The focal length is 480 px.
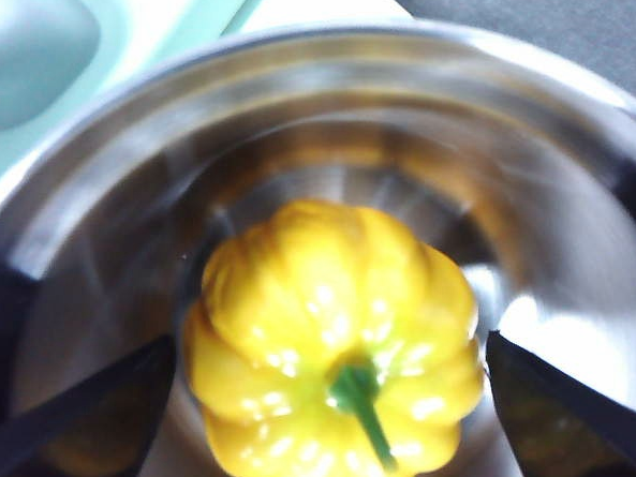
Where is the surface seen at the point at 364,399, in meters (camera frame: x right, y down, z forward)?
(0.010, 0.035, 0.104)

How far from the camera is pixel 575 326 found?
140mm

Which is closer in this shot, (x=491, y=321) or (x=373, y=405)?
(x=373, y=405)

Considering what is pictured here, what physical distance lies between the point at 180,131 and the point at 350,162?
5.8 centimetres

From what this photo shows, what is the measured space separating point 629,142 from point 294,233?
0.076 metres

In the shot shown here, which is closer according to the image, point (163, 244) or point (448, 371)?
point (448, 371)

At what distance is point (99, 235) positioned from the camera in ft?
0.352

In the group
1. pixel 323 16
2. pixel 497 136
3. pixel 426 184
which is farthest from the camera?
pixel 323 16

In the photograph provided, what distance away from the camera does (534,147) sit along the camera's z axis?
0.119 meters

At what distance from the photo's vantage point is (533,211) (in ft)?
0.451

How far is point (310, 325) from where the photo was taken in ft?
0.340

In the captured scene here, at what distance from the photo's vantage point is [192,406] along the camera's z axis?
150 mm

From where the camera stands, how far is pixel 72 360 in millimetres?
114

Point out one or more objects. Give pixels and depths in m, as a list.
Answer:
- pumpkin (335, 393): 0.106 m

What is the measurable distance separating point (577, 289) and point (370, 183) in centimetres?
6.8

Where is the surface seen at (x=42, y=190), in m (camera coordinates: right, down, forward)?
(-0.047, -0.008, 0.084)

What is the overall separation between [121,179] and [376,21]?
59 millimetres

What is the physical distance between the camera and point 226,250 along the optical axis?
4.63 inches
